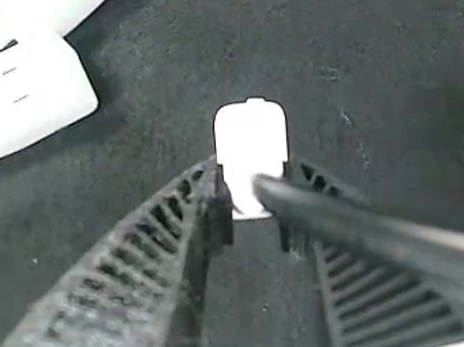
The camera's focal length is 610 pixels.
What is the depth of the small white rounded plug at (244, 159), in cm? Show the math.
Real size ≈ 1.5 cm
Edge pixels: (218, 161), (288, 156)
Apparent size = sqrt((288 - 218)^2 + (161 - 156)^2) = 70 px
Distance = focal length * real size / apparent size = 610 * 1.5 / 70 = 13.1 cm
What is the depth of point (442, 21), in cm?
22.2
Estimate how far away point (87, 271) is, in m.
0.096
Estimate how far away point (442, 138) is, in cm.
20.9
